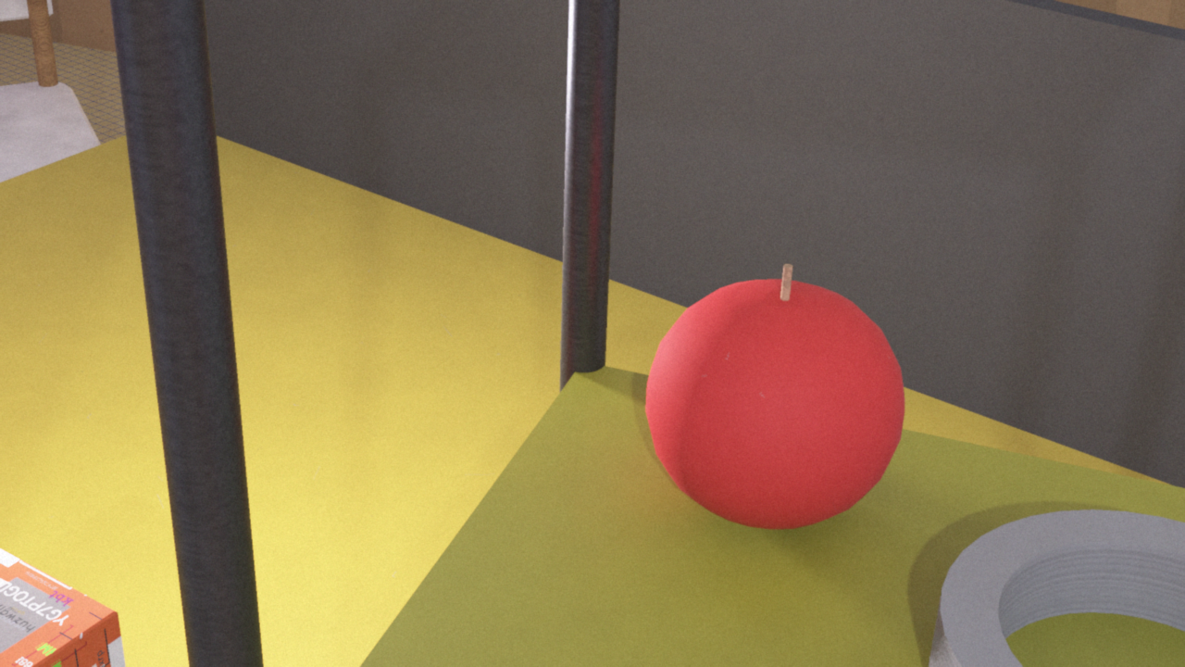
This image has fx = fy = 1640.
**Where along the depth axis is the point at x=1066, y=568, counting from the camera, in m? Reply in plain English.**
0.436 m.

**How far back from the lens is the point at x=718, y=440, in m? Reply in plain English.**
I'd say 0.440 m.

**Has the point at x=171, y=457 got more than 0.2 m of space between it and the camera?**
Yep.

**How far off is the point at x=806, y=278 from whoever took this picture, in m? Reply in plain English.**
Looks like 1.140 m.

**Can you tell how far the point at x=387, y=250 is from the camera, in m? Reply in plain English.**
Roughly 1.282 m from the viewpoint.

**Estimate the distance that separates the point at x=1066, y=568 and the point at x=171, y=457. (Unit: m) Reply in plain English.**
Best guess: 0.244 m.

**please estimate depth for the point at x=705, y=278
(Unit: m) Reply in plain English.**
I'd estimate 1.194 m.

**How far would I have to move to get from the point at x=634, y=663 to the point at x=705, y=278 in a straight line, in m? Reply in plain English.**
They're about 0.786 m apart.

